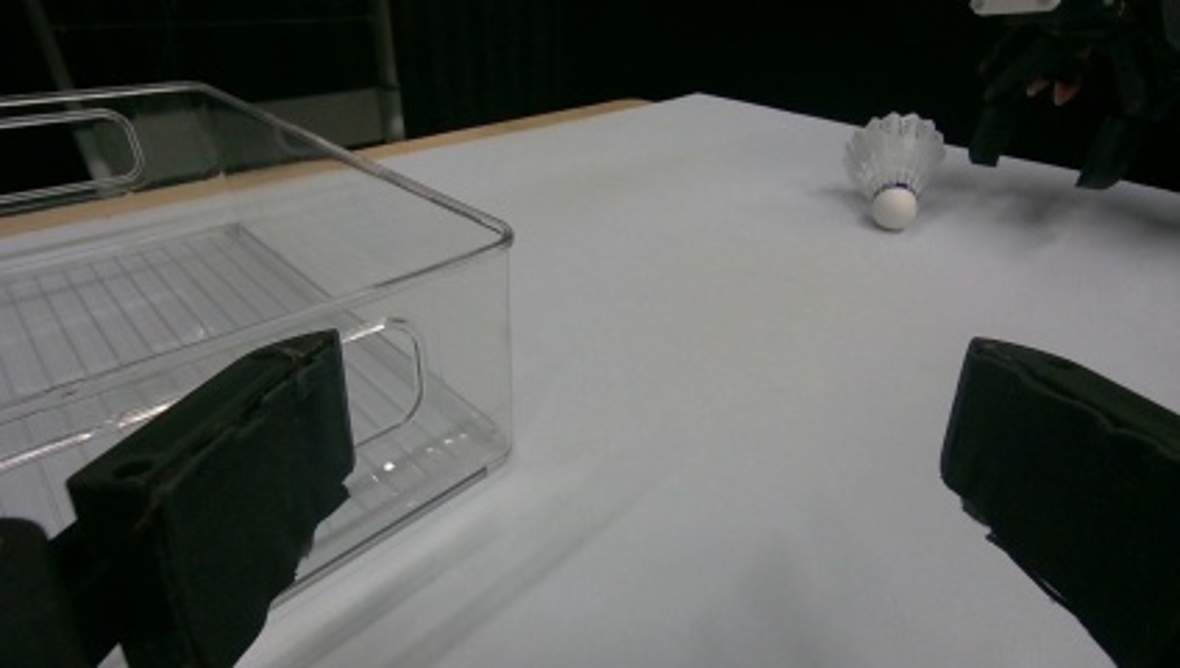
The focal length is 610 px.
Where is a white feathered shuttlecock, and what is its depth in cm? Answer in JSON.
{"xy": [894, 151], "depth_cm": 39.4}
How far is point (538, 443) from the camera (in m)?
0.21
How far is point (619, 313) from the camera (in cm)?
28.5
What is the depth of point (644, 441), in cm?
21.1
